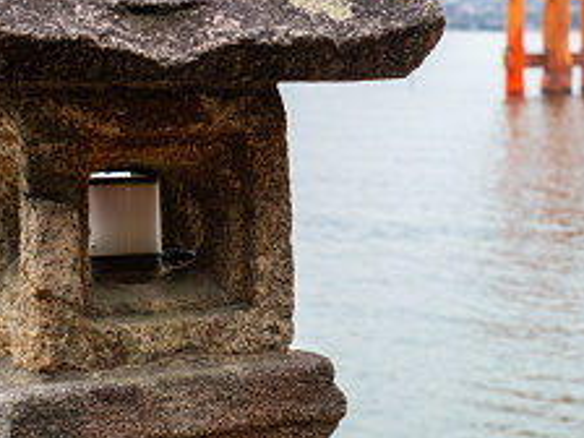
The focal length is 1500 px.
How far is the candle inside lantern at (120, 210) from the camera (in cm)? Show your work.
Opposite edges: (125, 172), (125, 256)
True size ≈ 18.0 cm
Size in pixels = 256 - 172 = 84 px
Depth = focal length · true size / size in pixels = 1500 · 18.0 / 84 = 321.4 cm
